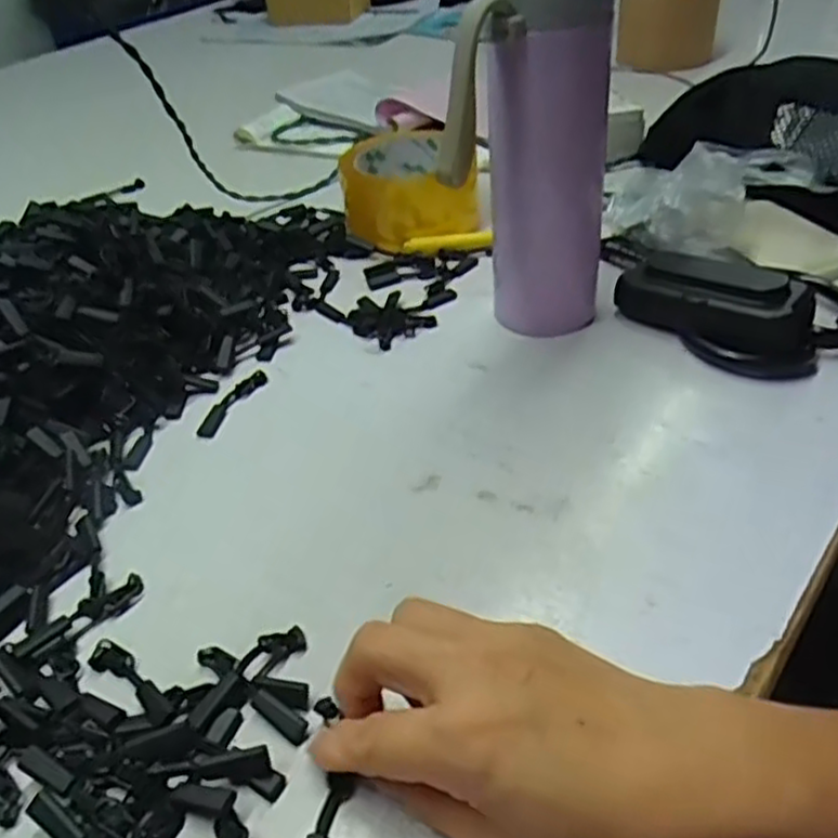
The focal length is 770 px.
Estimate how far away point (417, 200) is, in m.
0.56
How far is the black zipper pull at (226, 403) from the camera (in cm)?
44.8
